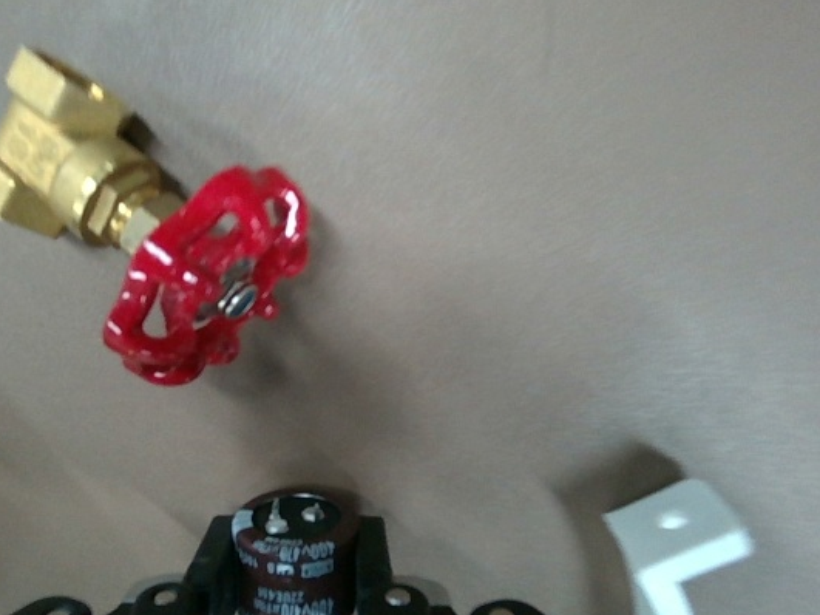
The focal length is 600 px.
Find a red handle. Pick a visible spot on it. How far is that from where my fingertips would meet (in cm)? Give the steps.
Where the fingertips would meet: pixel (296, 572), depth ≈ 16.4 cm
Red handle: pixel (213, 261), depth ≈ 11.0 cm
Ahead = object depth - fingertip depth = 11.0 - 16.4 = -5.4 cm
Right of the fingertips ≈ -1.2 cm
Down from the fingertips ≈ -7.8 cm
Straight-line distance = √(ahead² + right² + down²) = √((-5.4)² + (-1.2)² + (-7.8)²) = 9.6 cm
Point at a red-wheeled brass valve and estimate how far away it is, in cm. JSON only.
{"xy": [56, 170], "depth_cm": 12.4}
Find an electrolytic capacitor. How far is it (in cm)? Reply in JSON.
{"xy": [292, 533], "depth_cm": 14.4}
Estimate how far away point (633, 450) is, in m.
0.155
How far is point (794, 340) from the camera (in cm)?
14.5
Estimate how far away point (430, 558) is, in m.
0.168
